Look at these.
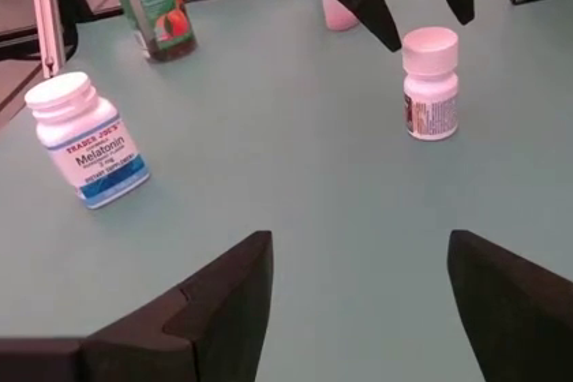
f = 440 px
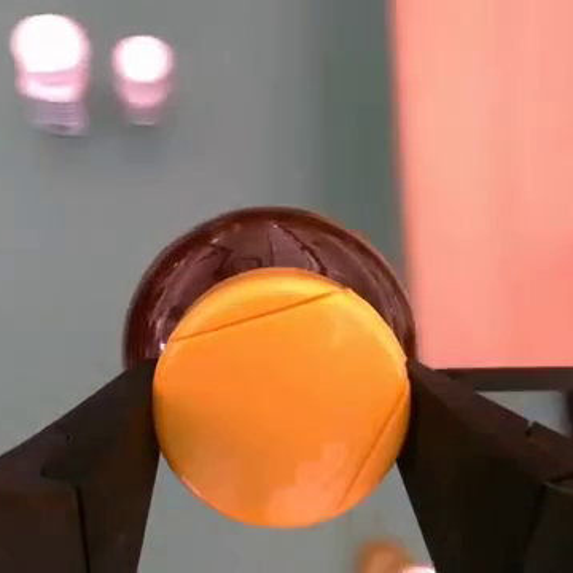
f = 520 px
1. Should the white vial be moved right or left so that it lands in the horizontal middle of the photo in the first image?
right
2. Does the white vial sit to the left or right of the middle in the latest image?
left
